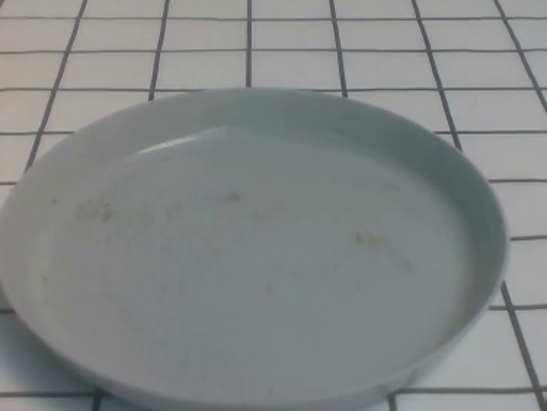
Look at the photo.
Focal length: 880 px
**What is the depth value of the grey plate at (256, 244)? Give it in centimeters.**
35.8 cm

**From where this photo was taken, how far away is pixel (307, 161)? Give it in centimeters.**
40.7 cm

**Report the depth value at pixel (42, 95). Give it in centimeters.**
45.8 cm

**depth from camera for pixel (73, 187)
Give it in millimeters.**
381 mm

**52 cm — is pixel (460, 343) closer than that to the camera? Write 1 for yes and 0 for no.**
1

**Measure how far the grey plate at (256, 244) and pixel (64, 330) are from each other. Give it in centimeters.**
8.5 cm

